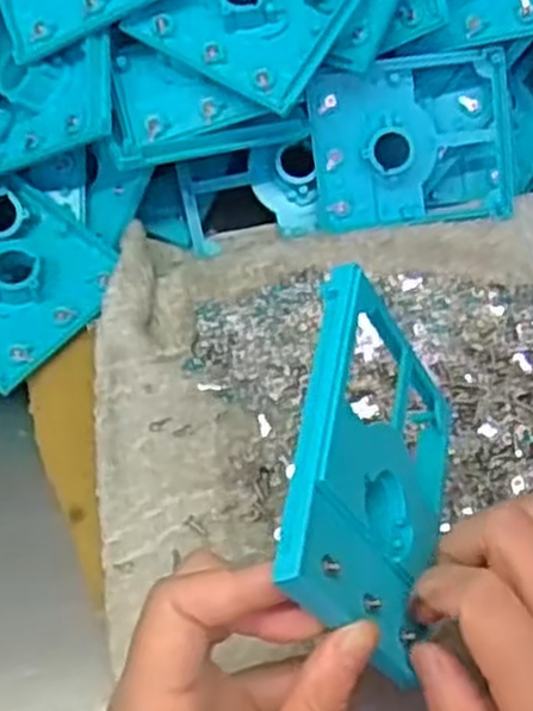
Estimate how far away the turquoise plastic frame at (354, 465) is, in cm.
31.1
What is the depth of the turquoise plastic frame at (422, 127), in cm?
53.4
